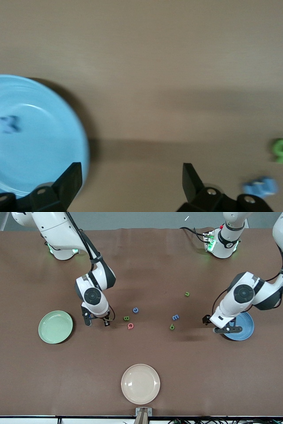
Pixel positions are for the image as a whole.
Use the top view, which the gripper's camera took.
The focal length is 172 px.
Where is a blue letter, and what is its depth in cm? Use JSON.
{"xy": [260, 186], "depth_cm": 23.6}
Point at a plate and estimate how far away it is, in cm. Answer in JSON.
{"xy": [40, 137], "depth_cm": 24.2}
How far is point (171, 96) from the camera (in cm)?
22.8
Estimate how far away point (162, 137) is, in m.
0.237
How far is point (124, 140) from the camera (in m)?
0.240
